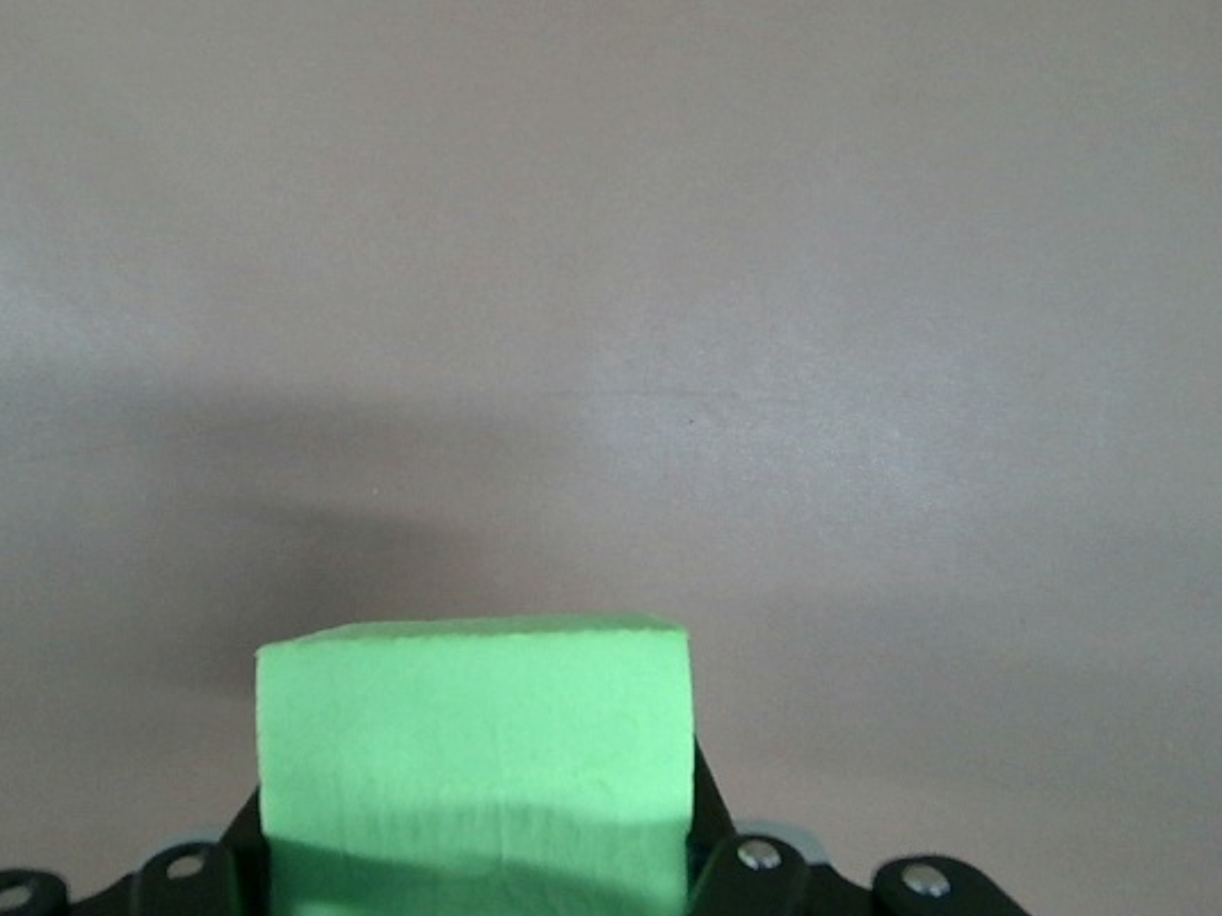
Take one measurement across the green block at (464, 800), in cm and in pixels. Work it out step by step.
Actual size: about 5.8 cm
Opposite edges: (261, 800), (690, 800)
Size in the image = 690 - 261 = 429 px
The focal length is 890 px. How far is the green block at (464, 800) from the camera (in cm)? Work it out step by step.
Depth = focal length * actual size / size in the image = 890 * 5.8 / 429 = 12.0 cm
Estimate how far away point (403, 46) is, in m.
0.329
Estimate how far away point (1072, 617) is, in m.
0.340
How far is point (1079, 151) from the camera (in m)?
0.337
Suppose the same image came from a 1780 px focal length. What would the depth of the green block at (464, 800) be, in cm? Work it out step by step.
Depth = focal length * actual size / size in the image = 1780 * 5.8 / 429 = 24.1 cm
